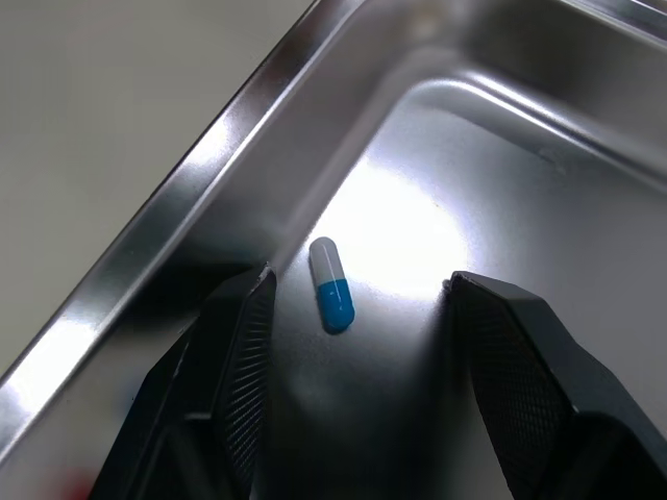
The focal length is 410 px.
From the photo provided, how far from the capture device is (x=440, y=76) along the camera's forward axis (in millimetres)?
121

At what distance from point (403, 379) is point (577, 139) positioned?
0.295 feet

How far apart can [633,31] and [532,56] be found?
0.025 metres

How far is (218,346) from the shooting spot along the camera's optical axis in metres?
0.067

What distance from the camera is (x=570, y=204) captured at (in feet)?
0.380

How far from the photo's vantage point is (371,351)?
101mm

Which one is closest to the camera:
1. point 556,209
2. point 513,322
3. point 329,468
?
point 513,322

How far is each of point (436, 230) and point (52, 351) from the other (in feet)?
0.296

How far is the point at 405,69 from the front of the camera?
0.118 metres

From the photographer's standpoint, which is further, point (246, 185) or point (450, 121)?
point (450, 121)

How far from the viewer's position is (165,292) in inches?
3.16

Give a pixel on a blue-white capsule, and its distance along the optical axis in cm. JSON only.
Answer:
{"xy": [334, 299], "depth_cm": 9.7}

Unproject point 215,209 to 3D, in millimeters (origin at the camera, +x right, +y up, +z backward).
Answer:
(-24, 9, -85)

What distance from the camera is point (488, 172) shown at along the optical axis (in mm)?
116

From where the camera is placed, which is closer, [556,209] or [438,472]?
[438,472]

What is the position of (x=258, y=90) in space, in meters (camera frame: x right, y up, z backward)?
(-0.016, 0.036, -0.090)

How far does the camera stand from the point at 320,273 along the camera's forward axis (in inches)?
3.94

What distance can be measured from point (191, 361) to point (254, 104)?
56 mm
